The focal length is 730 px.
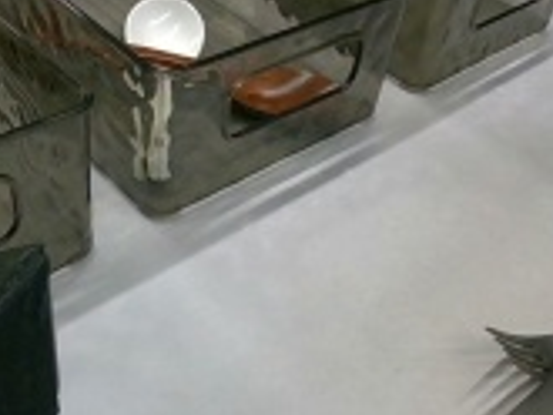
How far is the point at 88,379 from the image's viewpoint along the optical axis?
0.840 feet

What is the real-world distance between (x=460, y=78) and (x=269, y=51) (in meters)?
0.184

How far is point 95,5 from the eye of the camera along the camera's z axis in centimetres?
44.3

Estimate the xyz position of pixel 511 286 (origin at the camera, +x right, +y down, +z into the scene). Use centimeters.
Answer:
(10.3, 3.5, 32.0)

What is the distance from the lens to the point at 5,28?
280 millimetres

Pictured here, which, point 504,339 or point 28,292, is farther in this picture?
point 504,339

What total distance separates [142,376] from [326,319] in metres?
0.077

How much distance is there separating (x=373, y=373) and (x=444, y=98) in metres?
0.201

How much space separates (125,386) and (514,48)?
344 mm

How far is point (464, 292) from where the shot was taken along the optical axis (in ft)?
1.026

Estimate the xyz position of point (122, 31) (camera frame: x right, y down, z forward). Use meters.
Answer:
(-0.090, -0.102, 0.425)

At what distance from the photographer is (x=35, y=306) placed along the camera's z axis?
3.54 inches

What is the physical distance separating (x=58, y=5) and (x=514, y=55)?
0.971ft

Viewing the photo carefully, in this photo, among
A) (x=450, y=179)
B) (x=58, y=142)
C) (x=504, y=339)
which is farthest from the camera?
(x=450, y=179)

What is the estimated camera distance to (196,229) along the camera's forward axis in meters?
0.317

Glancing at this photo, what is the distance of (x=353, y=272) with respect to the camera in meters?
0.312

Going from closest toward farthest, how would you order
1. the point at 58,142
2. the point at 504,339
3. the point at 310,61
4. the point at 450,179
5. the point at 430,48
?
the point at 58,142 < the point at 504,339 < the point at 310,61 < the point at 450,179 < the point at 430,48

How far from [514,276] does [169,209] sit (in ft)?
0.511

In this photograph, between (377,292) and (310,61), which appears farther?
(310,61)

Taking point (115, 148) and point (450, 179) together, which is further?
point (450, 179)

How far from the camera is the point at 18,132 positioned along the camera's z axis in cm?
23.2

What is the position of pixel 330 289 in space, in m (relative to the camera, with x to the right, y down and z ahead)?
(0.022, 0.034, 0.303)

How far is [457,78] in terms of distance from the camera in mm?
439
